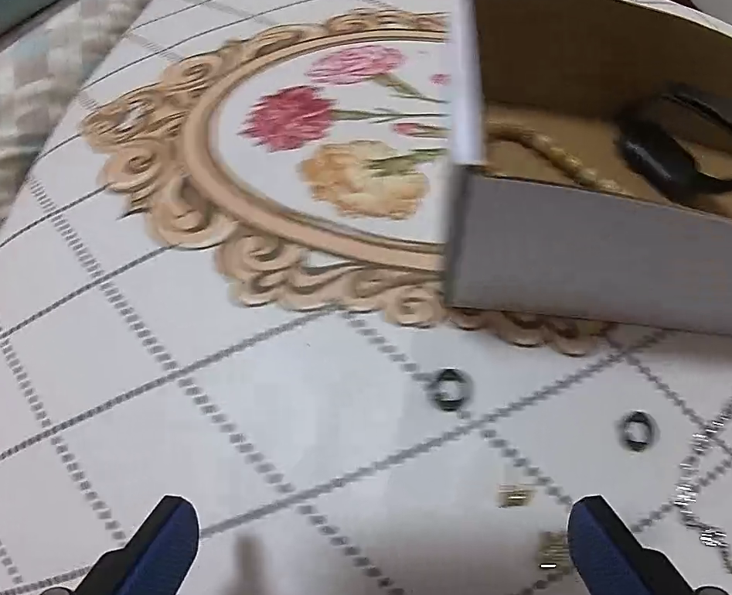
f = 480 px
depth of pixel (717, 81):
16 cm
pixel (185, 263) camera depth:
18 cm
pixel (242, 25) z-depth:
27 cm
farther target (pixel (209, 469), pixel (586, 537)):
pixel (209, 469)
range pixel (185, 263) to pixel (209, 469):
8 cm
